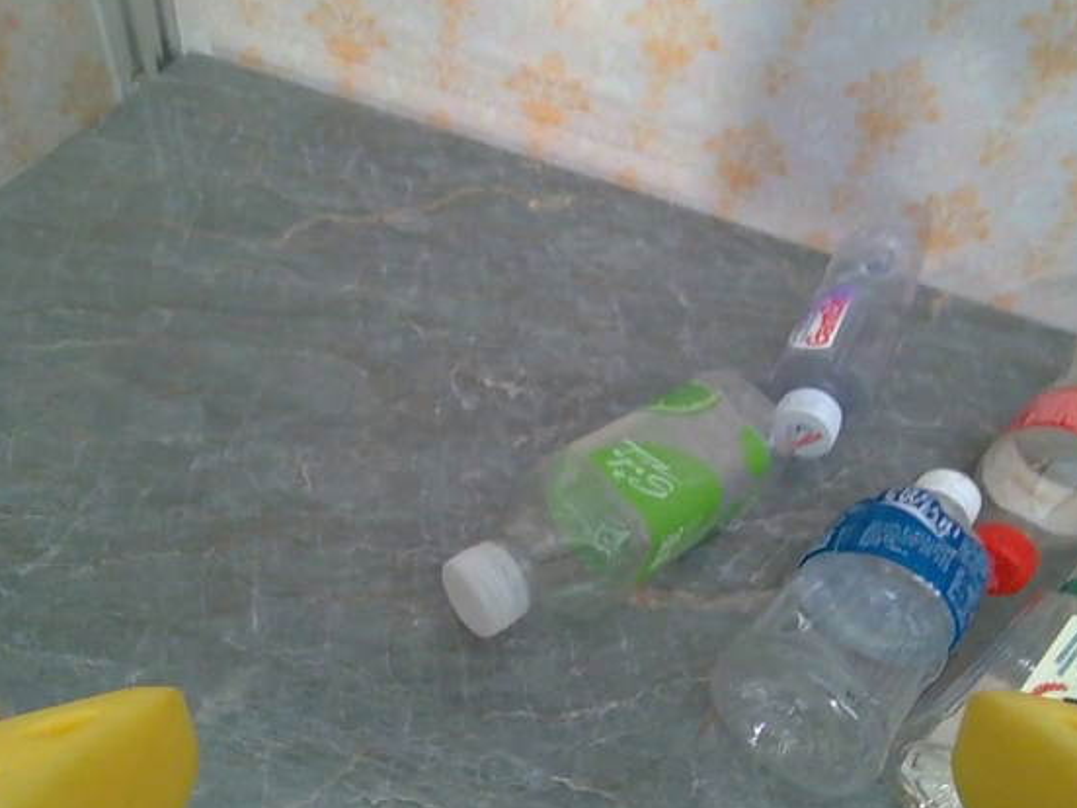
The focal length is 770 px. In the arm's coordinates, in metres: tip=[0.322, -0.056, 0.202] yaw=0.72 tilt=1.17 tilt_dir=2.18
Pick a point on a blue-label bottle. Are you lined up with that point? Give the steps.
Blue-label bottle: at (867, 617)
Going straight down, the gripper lands: below the image
Gap right in the image: about 0.140 m
Gap up in the image: about 0.098 m
Image right, in the arm's axes = (cos(yaw), sin(yaw)) = (cos(0.72), sin(0.72)) = (0.752, 0.659)
Image up, in the arm's axes = (-sin(yaw), cos(yaw)) = (-0.659, 0.752)
Move = gap right * image right + gap up * image up = 0.140 * (0.752, 0.659) + 0.098 * (-0.659, 0.752) = (0.041, 0.166) m
Goal = tip + move = (0.322, -0.056) + (0.041, 0.166) = (0.363, 0.110) m
Length of the move = sqrt(0.041^2 + 0.166^2) = 0.171 m
Lined up (within 0.02 m)? 0.171 >= 0.02, so no
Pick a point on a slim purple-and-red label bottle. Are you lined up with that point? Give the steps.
Slim purple-and-red label bottle: at (847, 324)
Going straight down, the gripper lands: below the image
Gap right in the image: about 0.175 m
Gap up in the image: about 0.267 m
Image right, in the arm's axes = (cos(yaw), sin(yaw)) = (cos(0.72), sin(0.72)) = (0.752, 0.659)
Image up, in the arm's axes = (-sin(yaw), cos(yaw)) = (-0.659, 0.752)
Move = gap right * image right + gap up * image up = 0.175 * (0.752, 0.659) + 0.267 * (-0.659, 0.752) = (-0.044, 0.316) m
Goal = tip + move = (0.322, -0.056) + (-0.044, 0.316) = (0.278, 0.260) m
Length of the move = sqrt((-0.044)^2 + 0.316^2) = 0.319 m
Lined up (within 0.02 m)? 0.319 >= 0.02, so no
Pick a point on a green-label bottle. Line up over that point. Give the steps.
Green-label bottle: at (642, 496)
Going straight down, the gripper lands: below the image
Gap right in the image: about 0.059 m
Gap up in the image: about 0.140 m
Image right, in the arm's axes = (cos(yaw), sin(yaw)) = (cos(0.72), sin(0.72)) = (0.752, 0.659)
Image up, in the arm's axes = (-sin(yaw), cos(yaw)) = (-0.659, 0.752)
Move = gap right * image right + gap up * image up = 0.059 * (0.752, 0.659) + 0.140 * (-0.659, 0.752) = (-0.048, 0.144) m
Goal = tip + move = (0.322, -0.056) + (-0.048, 0.144) = (0.274, 0.088) m
Length of the move = sqrt((-0.048)^2 + 0.144^2) = 0.152 m
Already lined up (within 0.02 m)? 0.152 >= 0.02, so no
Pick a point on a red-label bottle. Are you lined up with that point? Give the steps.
Red-label bottle: at (1072, 442)
Going straight down, the gripper lands: below the image
Gap right in the image: about 0.275 m
Gap up in the image: about 0.204 m
Image right, in the arm's axes = (cos(yaw), sin(yaw)) = (cos(0.72), sin(0.72)) = (0.752, 0.659)
Image up, in the arm's axes = (-sin(yaw), cos(yaw)) = (-0.659, 0.752)
Move = gap right * image right + gap up * image up = 0.275 * (0.752, 0.659) + 0.204 * (-0.659, 0.752) = (0.072, 0.335) m
Goal = tip + move = (0.322, -0.056) + (0.072, 0.335) = (0.394, 0.279) m
Length of the move = sqrt(0.072^2 + 0.335^2) = 0.343 m
Lined up (within 0.02 m)? 0.343 >= 0.02, so no
